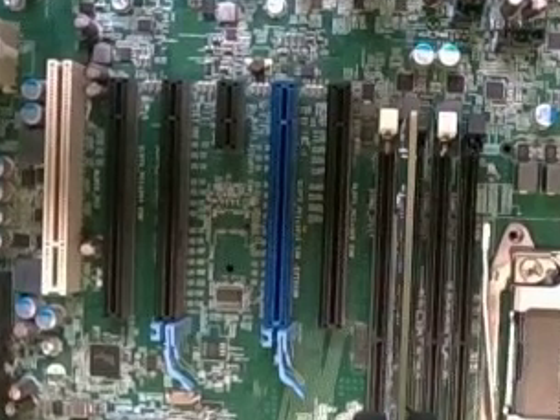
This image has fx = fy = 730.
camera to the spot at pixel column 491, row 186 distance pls 26.5 centimeters from the camera.
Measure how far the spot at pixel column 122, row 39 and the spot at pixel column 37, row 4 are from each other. Around 3.5 centimeters.
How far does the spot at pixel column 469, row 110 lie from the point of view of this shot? The spot at pixel column 469, row 110 sits about 26.6 centimeters away.
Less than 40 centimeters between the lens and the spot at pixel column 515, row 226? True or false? True
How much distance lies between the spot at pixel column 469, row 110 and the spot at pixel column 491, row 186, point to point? I get 2.9 centimeters.
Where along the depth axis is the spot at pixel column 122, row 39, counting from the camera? 28.1 centimeters or so.
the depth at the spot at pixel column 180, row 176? Somewhere near 27.0 centimeters.
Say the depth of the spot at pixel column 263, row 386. Approximately 27.5 centimeters.
